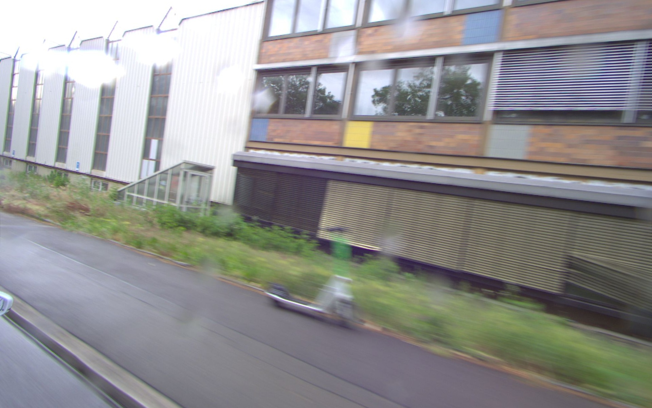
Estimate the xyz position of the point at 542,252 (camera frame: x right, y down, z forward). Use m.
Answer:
(5.64, 1.00, 8.78)

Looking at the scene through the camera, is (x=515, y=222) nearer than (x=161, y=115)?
Yes

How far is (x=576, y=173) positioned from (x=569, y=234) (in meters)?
1.65

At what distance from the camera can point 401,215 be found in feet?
35.5

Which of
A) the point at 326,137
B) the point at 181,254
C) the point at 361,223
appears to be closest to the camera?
the point at 181,254

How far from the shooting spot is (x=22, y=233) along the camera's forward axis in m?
7.33

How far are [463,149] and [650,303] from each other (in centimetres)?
571

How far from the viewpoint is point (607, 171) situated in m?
8.58

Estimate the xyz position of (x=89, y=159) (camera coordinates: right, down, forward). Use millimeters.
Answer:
(-16237, -3526, 22894)

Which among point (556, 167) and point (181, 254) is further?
point (556, 167)

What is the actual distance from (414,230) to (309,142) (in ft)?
18.2

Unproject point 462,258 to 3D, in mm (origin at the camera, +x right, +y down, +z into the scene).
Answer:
(3941, 1273, 9801)

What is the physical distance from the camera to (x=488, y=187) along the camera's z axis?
9.39 metres

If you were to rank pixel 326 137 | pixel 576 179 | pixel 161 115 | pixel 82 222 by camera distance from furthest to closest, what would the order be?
pixel 161 115
pixel 326 137
pixel 576 179
pixel 82 222

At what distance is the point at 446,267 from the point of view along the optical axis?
1003cm

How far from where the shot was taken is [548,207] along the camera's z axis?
8.77 m

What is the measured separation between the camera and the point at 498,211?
9360 millimetres

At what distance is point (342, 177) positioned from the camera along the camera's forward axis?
11918 mm

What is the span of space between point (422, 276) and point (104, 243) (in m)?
8.24

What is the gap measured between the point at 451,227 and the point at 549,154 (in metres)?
3.21

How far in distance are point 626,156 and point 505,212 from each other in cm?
303

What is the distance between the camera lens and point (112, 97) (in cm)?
2177

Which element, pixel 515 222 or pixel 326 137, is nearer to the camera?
pixel 515 222
